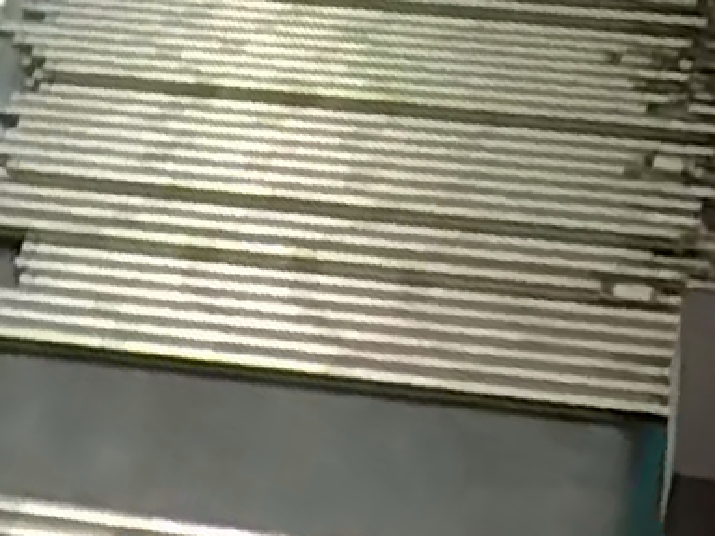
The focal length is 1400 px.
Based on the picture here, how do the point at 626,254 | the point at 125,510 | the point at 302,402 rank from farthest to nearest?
1. the point at 626,254
2. the point at 302,402
3. the point at 125,510

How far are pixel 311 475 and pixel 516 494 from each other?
2.24 inches

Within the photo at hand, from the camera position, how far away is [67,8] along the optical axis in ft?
1.763

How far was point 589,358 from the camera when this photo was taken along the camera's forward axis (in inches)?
17.10

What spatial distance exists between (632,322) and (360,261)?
8.7cm

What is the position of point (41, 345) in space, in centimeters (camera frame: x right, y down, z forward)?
(-9.8, 2.4, 42.7)

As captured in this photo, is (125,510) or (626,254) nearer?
(125,510)

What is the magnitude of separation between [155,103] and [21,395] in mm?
134

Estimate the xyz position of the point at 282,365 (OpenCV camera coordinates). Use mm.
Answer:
(-23, 30, 426)

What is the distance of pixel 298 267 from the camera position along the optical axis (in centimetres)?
45.2

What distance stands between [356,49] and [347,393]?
0.158 m

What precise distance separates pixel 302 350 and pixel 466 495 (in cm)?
7.1

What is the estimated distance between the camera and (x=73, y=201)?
467mm

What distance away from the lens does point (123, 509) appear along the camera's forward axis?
375 mm

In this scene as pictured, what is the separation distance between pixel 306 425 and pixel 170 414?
0.132ft

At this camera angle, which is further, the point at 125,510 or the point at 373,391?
the point at 373,391

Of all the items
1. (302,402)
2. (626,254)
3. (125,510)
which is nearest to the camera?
(125,510)

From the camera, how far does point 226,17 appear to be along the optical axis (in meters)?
0.533

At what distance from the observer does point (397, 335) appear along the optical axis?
436mm

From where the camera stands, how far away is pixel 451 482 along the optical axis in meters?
0.394

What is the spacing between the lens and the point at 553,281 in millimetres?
453

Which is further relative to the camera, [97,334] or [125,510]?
[97,334]

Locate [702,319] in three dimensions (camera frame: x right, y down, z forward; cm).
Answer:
(9.2, 1.3, 38.5)
